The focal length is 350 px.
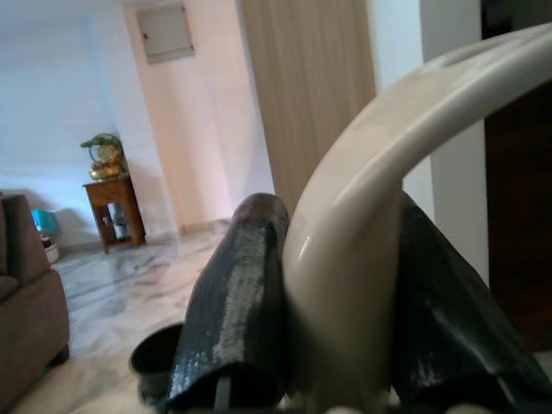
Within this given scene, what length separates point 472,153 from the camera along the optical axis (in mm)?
893

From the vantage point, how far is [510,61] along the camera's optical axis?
0.078 m

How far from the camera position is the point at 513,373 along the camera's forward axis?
79 mm

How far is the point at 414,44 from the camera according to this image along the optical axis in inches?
37.49

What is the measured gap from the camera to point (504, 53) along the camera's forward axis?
0.262 ft

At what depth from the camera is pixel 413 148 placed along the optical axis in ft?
0.297

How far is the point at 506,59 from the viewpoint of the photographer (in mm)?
79

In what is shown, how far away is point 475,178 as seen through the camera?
2.965 ft

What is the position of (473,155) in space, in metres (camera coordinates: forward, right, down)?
(0.893, 0.504, -0.116)

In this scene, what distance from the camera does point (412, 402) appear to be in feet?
0.289
